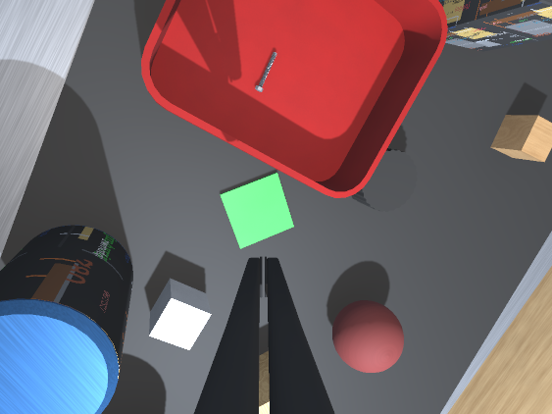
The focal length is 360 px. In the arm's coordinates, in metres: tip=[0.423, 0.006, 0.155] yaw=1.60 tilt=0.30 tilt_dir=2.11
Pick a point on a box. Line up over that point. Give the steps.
Box: pixel (505, 12)
Going straight down, the gripper lands at: (227, 209)
Error right in the picture ≈ 0.149 m
Error up in the picture ≈ 0.121 m
Picture right, in the arm's axes = (cos(yaw), sin(yaw)) = (cos(1.60), sin(1.60)) = (-0.029, 1.000)
Picture up, in the arm's axes = (-sin(yaw), cos(yaw)) = (-1.000, -0.029)
Move = error right * picture right + error up * picture up = 0.149 * (-0.029, 1.000) + 0.121 * (-1.000, -0.029) = (-0.125, 0.145) m
New position = tip + move = (0.423, 0.006) + (-0.125, 0.145) = (0.298, 0.151) m
Distance to move = sqrt((-0.125)^2 + 0.145^2) = 0.191 m
Already lined up (within 0.02 m)? 0.191 >= 0.02, so no
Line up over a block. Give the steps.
Block: pixel (178, 315)
Going straight down, the gripper lands at: (227, 209)
Error right in the picture ≈ -0.040 m
Error up in the picture ≈ -0.065 m
Picture right, in the arm's axes = (cos(yaw), sin(yaw)) = (cos(1.60), sin(1.60)) = (-0.029, 1.000)
Picture up, in the arm's axes = (-sin(yaw), cos(yaw)) = (-1.000, -0.029)
Move = error right * picture right + error up * picture up = -0.040 * (-0.029, 1.000) + (-0.065) * (-1.000, -0.029) = (0.066, -0.038) m
New position = tip + move = (0.423, 0.006) + (0.066, -0.038) = (0.489, -0.032) m
Distance to move = sqrt(0.066^2 + (-0.038)^2) = 0.076 m
Already lined up (within 0.02 m)? 0.076 >= 0.02, so no
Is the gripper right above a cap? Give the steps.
Cap: pixel (389, 182)
Going straight down, the gripper lands at: (227, 209)
Error right in the picture ≈ 0.118 m
Error up in the picture ≈ 0.018 m
Picture right, in the arm's axes = (cos(yaw), sin(yaw)) = (cos(1.60), sin(1.60)) = (-0.029, 1.000)
Picture up, in the arm's axes = (-sin(yaw), cos(yaw)) = (-1.000, -0.029)
Move = error right * picture right + error up * picture up = 0.118 * (-0.029, 1.000) + 0.018 * (-1.000, -0.029) = (-0.021, 0.117) m
New position = tip + move = (0.423, 0.006) + (-0.021, 0.117) = (0.402, 0.123) m
Distance to move = sqrt((-0.021)^2 + 0.117^2) = 0.119 m
Lined up (within 0.02 m)? 0.119 >= 0.02, so no
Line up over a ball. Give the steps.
Ball: pixel (368, 336)
Going straight down, the gripper lands at: (227, 209)
Error right in the picture ≈ 0.096 m
Error up in the picture ≈ -0.095 m
Picture right, in the arm's axes = (cos(yaw), sin(yaw)) = (cos(1.60), sin(1.60)) = (-0.029, 1.000)
Picture up, in the arm's axes = (-sin(yaw), cos(yaw)) = (-1.000, -0.029)
Move = error right * picture right + error up * picture up = 0.096 * (-0.029, 1.000) + (-0.095) * (-1.000, -0.029) = (0.092, 0.099) m
New position = tip + move = (0.423, 0.006) + (0.092, 0.099) = (0.515, 0.105) m
Distance to move = sqrt(0.092^2 + 0.099^2) = 0.135 m
Already lined up (within 0.02 m)? 0.135 >= 0.02, so no
